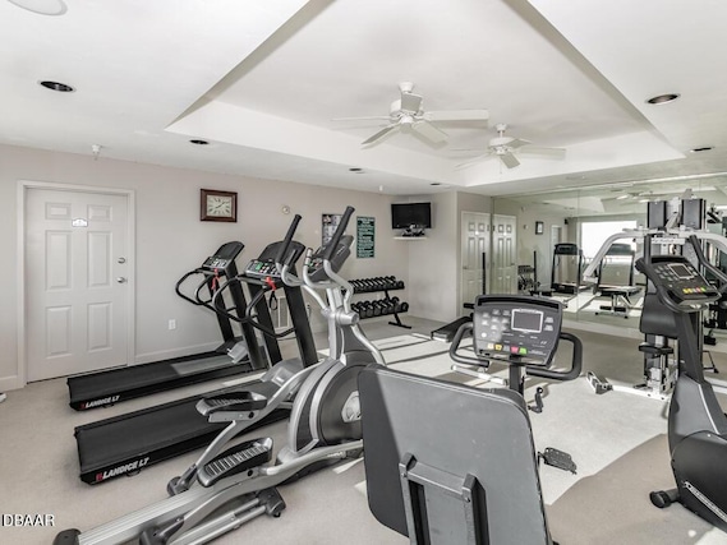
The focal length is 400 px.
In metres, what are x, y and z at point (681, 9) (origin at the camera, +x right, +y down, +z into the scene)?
(1.31, -1.09, 1.66)

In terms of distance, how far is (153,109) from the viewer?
284 centimetres

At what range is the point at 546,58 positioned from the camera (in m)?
2.75

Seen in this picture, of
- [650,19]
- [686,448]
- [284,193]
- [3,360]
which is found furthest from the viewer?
[284,193]

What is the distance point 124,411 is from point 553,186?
6375mm

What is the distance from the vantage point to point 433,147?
4.72 metres

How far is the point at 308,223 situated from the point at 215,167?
5.47 ft

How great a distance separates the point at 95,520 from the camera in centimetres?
204

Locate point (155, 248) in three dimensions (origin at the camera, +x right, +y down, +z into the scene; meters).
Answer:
(-2.47, -0.29, 4.68)

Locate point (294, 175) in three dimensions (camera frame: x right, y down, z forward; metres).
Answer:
(-0.91, -1.28, 5.26)

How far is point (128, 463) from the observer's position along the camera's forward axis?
2386mm

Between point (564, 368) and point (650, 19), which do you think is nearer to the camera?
point (650, 19)

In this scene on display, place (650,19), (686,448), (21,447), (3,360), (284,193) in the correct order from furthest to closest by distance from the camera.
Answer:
(284,193)
(3,360)
(21,447)
(686,448)
(650,19)

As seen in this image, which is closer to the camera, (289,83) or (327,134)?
(289,83)

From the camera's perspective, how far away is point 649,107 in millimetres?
2876

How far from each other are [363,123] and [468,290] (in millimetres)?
3966

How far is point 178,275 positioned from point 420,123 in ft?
11.3

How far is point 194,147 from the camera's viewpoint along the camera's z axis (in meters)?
3.83

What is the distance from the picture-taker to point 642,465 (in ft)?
8.54

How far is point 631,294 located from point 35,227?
8086 millimetres

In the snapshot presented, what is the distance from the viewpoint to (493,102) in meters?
3.58

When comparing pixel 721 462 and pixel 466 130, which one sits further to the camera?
pixel 466 130

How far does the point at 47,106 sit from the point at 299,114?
1.98 metres
